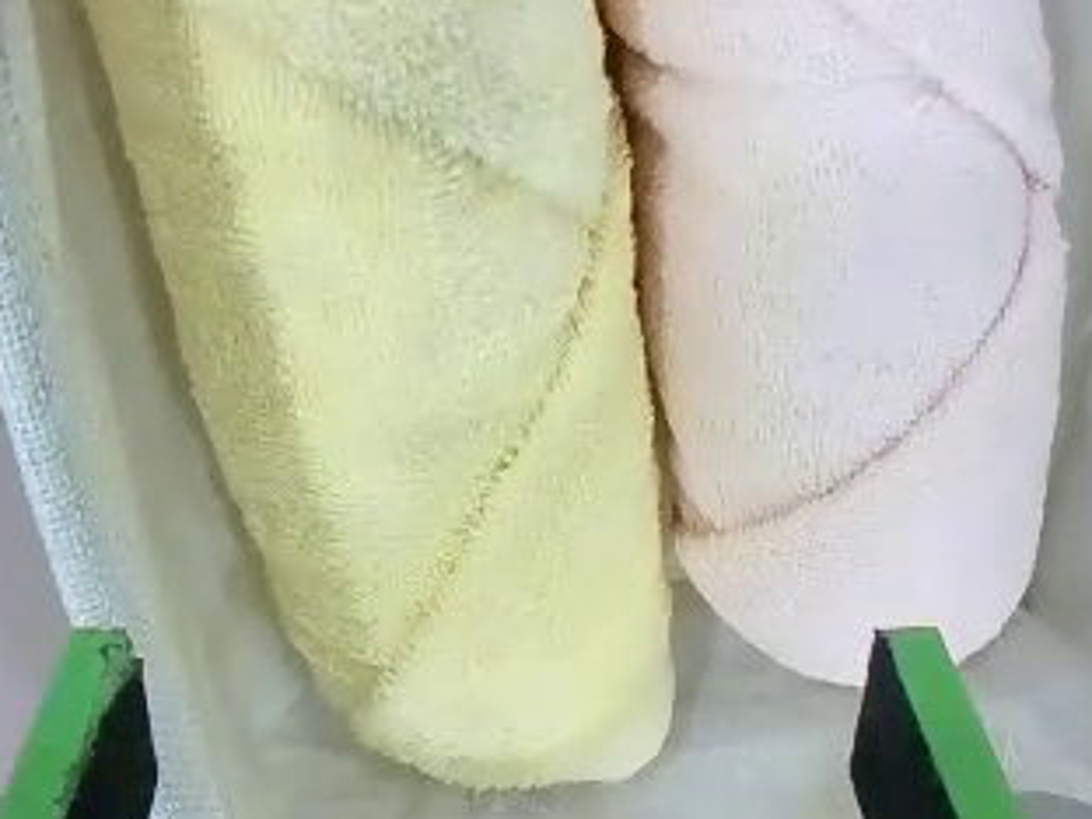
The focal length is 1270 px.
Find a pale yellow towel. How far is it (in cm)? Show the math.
Pixel: (379, 232)
Endpoints: (148, 243), (627, 180)
Apparent span = √((627 - 148)² + (243 - 180)²) = 483 px
True span ≈ 7.4 cm
Depth = focal length × true span / apparent span = 1270 × 7.4 / 483 = 19.5 cm
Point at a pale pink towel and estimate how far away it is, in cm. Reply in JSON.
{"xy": [838, 96], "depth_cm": 17.9}
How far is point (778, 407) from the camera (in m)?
0.211
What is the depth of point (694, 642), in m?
0.300
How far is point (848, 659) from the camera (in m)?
0.240
